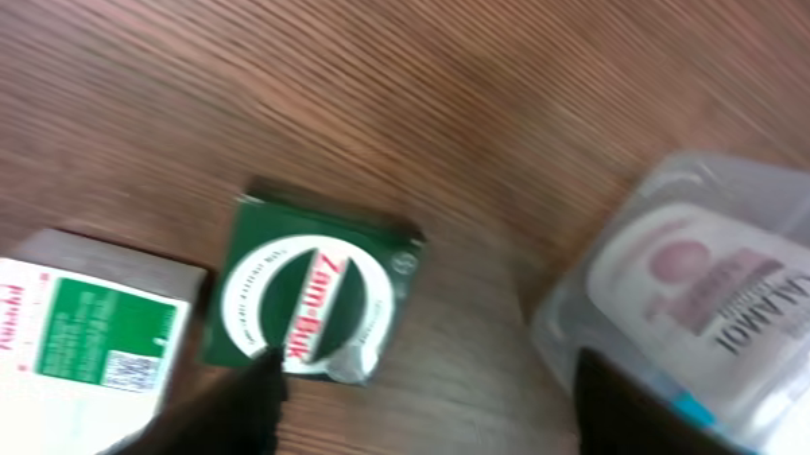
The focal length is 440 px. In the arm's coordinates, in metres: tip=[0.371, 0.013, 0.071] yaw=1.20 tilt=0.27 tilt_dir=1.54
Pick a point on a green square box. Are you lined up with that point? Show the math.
Green square box: at (321, 261)
Spot straight below the gripper: (385, 253)
Error right in the picture ≈ -0.022 m
Error up in the picture ≈ 0.000 m
Picture right, in the arm's axes = (cos(yaw), sin(yaw)) = (cos(1.20), sin(1.20)) = (0.362, 0.932)
Picture up, in the arm's axes = (-sin(yaw), cos(yaw)) = (-0.932, 0.362)
Move = error right × picture right + error up × picture up = -0.022 × (0.362, 0.932) + 0.000 × (-0.932, 0.362) = (-0.008, -0.021) m
Goal = tip + move = (0.371, 0.013) + (-0.008, -0.021) = (0.363, -0.008) m
Distance to move = √((-0.008)² + (-0.021)²) = 0.022 m
Lined up (within 0.02 m)? 0.022 ≥ 0.02, so no
